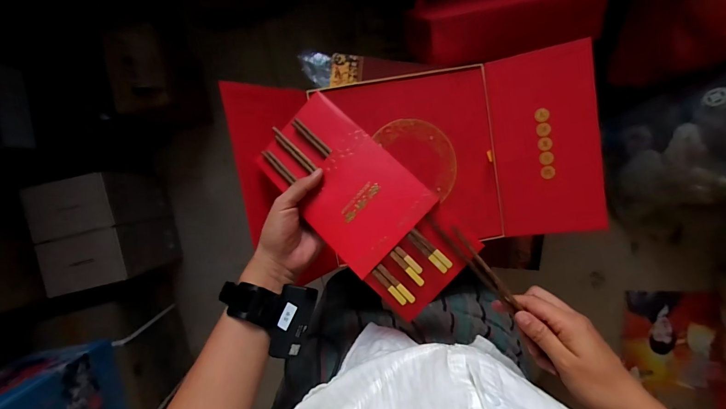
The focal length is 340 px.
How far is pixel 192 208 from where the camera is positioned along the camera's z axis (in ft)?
4.41

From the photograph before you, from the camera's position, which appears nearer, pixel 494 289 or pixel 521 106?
pixel 494 289

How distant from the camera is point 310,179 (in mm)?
387

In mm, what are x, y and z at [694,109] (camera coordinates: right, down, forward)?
(891, -255, 918)

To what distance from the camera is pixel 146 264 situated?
3.843 ft

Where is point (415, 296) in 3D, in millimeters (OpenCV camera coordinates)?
(55, 96, 357)

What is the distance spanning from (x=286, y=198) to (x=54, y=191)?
1.07 metres

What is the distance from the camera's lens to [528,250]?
0.65 metres

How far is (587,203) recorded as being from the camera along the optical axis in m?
0.53

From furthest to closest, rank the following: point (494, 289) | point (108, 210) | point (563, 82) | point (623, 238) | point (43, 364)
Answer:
point (623, 238)
point (108, 210)
point (43, 364)
point (563, 82)
point (494, 289)

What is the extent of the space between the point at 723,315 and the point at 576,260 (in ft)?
1.87

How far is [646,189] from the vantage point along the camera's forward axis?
1.09m

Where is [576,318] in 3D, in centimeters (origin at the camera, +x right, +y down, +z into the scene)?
(20.7, 11.0, 33.3)

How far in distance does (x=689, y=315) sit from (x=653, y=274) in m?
0.23

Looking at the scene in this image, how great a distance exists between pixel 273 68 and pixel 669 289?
6.008ft

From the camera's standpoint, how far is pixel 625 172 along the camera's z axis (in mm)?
1134

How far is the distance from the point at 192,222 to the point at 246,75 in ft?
2.07

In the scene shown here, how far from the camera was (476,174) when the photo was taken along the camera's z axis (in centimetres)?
57.4

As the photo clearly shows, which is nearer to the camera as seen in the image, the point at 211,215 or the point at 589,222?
the point at 589,222

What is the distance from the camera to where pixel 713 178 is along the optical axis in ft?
3.08

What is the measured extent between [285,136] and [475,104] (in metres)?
0.32

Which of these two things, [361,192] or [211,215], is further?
[211,215]

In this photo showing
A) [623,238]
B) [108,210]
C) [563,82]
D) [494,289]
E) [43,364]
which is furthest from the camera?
[623,238]
